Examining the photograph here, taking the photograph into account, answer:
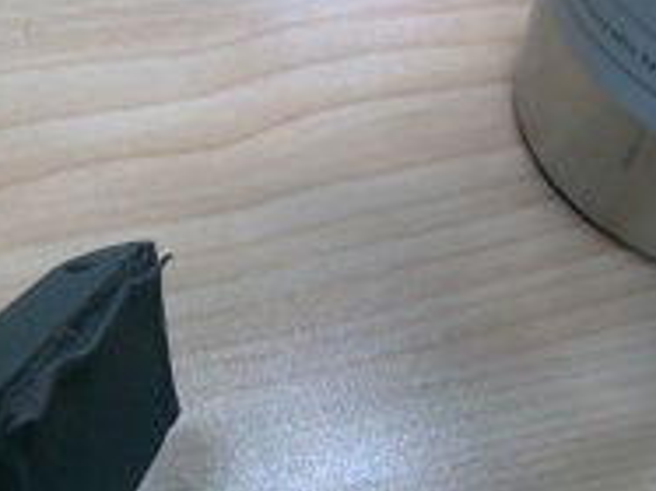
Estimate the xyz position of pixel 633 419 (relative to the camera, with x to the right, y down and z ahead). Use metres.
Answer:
(0.051, 0.029, 0.120)

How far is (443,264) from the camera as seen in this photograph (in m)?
0.14

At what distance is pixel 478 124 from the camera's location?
15.9 cm

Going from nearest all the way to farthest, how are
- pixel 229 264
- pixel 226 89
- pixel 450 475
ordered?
pixel 450 475
pixel 229 264
pixel 226 89

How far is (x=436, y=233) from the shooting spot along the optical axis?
0.14 metres

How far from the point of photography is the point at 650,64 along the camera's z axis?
11.1 centimetres

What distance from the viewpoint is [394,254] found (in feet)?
0.46

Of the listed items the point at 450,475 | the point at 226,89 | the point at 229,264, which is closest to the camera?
the point at 450,475

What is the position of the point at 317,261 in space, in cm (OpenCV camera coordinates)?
(-0.1, 0.3, 13.8)

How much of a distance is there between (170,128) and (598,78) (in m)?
0.08

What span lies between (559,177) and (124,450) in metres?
0.09

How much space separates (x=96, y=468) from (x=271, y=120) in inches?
3.63

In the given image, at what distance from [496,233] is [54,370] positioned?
91 mm

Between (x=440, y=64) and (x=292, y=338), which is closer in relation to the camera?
(x=292, y=338)

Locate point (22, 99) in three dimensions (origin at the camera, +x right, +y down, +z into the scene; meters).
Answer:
(-0.059, -0.028, 0.160)

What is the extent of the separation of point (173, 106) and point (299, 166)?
1.17 inches

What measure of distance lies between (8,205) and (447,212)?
0.08 meters

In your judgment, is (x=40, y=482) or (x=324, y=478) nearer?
(x=40, y=482)

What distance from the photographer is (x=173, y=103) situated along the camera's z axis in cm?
16.0

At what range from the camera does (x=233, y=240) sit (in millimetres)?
141

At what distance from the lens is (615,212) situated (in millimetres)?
133

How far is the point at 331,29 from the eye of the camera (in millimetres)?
175
